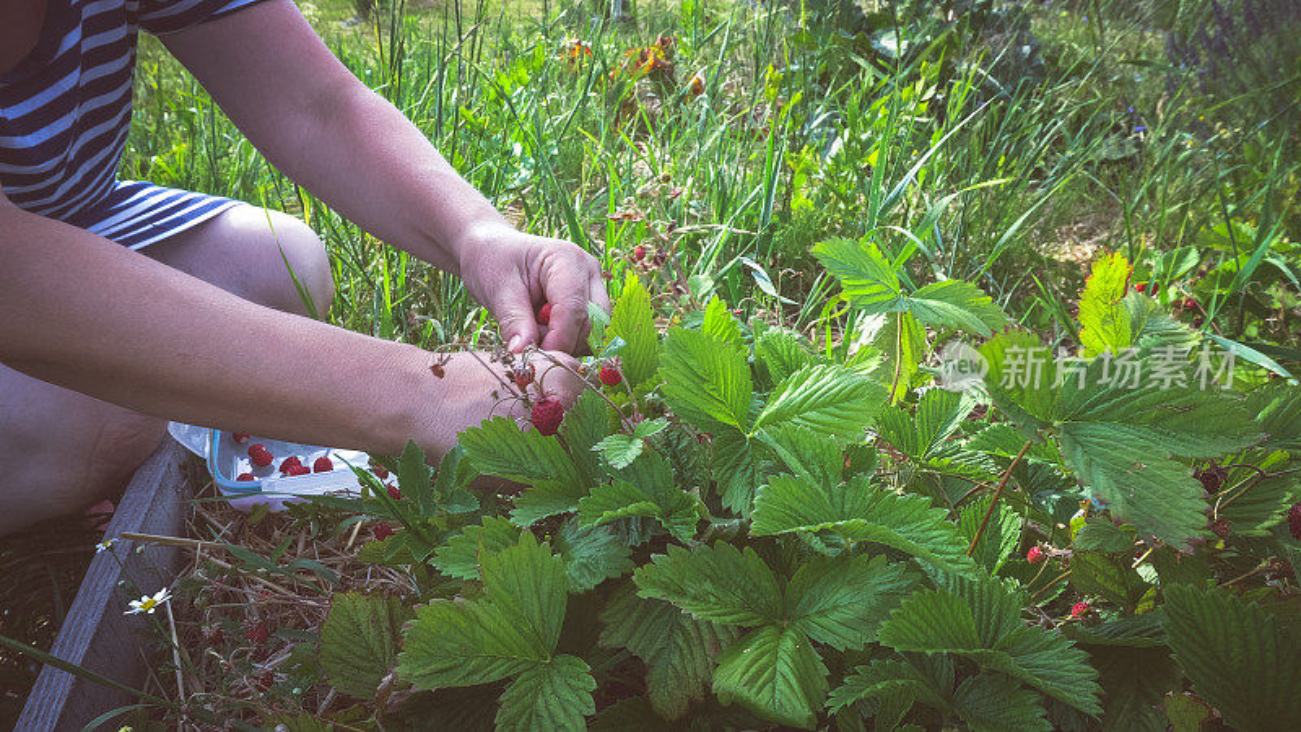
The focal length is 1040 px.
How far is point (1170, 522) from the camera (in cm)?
44.4
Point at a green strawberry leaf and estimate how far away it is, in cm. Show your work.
Location: (665, 648)
Edges: (613, 597), (706, 687)
Apparent size = √((706 − 613)² + (687 − 597)²) = 129 px
True size ≈ 6.1 cm
Depth = focal length × true size ÷ apparent size = 1040 × 6.1 ÷ 129 = 49.2 cm
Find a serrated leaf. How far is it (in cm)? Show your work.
Location: (992, 638)
Edges: (905, 602), (1096, 682)
Apparent size = √((1096 − 905)² + (682 − 602)²) = 207 px
True size ≈ 9.3 cm
Depth = focal length × true size ÷ apparent size = 1040 × 9.3 ÷ 207 = 46.7 cm
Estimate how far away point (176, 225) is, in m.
1.024
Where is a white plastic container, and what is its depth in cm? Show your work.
Location: (269, 475)
Edges: (168, 430), (360, 483)
Apparent size = √((360 − 168)² + (483 − 430)²) = 199 px
True size ≈ 17.1 cm
Depth = focal length × true size ÷ apparent size = 1040 × 17.1 ÷ 199 = 89.4 cm
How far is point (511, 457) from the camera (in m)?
0.549
